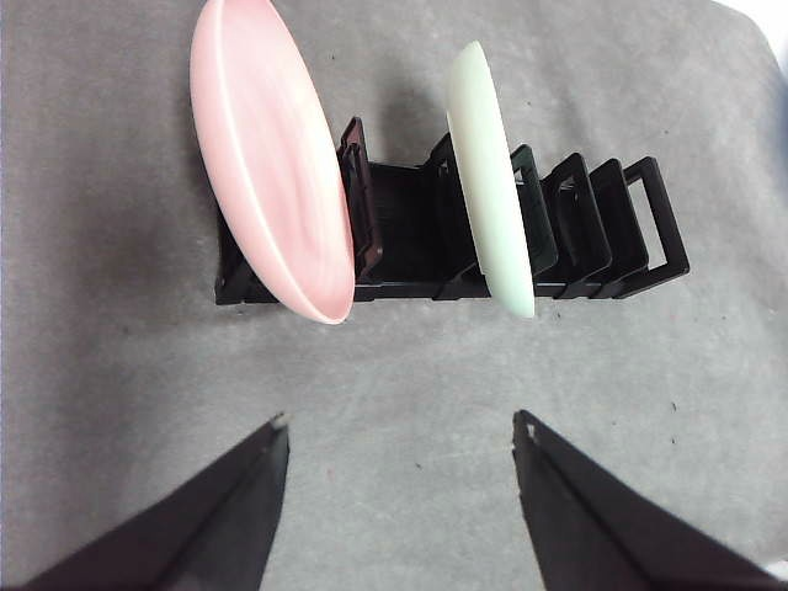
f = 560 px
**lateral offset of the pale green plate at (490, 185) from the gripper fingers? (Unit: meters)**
Right by 0.051 meters

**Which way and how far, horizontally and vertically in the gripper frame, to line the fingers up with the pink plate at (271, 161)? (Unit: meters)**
Left by 0.083 meters, then up by 0.027 meters

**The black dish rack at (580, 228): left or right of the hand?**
Right

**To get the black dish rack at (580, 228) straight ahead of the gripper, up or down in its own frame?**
Down

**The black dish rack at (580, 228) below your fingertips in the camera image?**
No

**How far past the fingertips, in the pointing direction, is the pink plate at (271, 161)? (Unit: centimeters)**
25.2 centimeters

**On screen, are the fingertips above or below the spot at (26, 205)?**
Below

